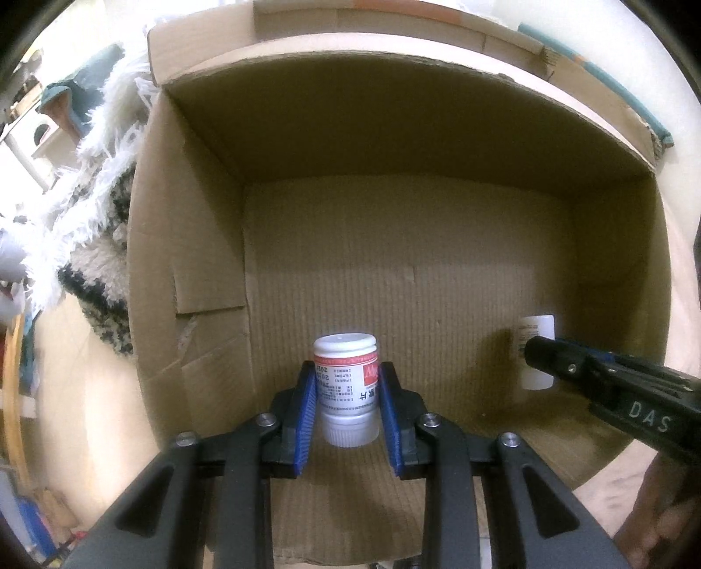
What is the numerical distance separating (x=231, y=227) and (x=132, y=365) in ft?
0.505

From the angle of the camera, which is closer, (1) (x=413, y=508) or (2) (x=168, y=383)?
(2) (x=168, y=383)

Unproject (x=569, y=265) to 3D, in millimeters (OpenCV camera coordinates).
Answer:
(187, -27, 170)

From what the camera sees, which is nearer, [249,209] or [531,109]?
[531,109]

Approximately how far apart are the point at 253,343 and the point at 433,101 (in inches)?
6.28

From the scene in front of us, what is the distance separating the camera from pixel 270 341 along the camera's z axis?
0.524 ft

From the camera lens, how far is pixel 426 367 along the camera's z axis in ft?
0.537

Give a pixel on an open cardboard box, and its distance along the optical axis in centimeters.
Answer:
(416,272), 16.4 centimeters

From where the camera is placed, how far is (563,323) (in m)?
0.170

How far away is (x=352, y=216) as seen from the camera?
160mm

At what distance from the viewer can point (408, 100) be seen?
0.263ft

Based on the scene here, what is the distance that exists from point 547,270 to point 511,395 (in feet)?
0.329

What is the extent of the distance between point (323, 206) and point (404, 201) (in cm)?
5.1

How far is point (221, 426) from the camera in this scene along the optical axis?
0.103 metres

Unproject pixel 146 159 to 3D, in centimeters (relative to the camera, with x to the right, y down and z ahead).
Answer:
(-6.2, -4.3, 5.7)

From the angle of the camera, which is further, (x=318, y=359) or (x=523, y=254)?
(x=523, y=254)

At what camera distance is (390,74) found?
0.066 meters

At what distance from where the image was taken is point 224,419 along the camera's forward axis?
0.107 m

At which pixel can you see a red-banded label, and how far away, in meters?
(346, 390), 0.100 meters
